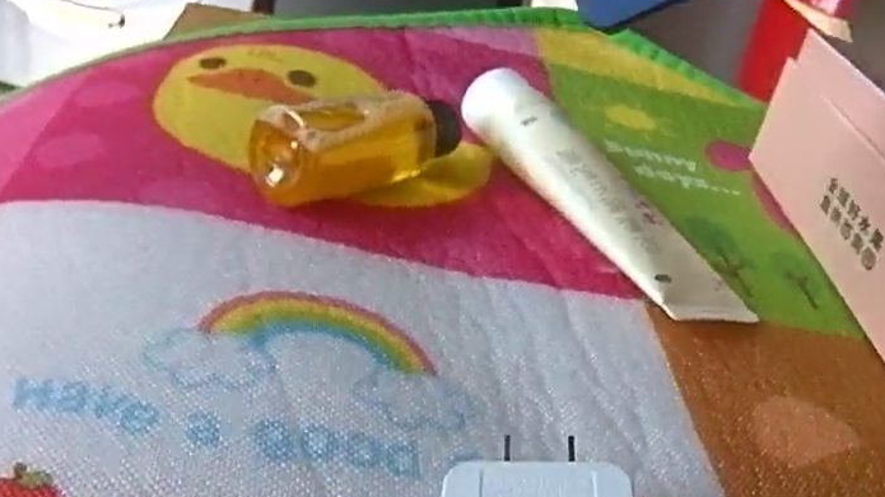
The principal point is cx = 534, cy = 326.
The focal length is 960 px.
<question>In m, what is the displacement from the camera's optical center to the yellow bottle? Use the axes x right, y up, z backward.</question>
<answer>(-0.057, 0.041, -0.260)</answer>
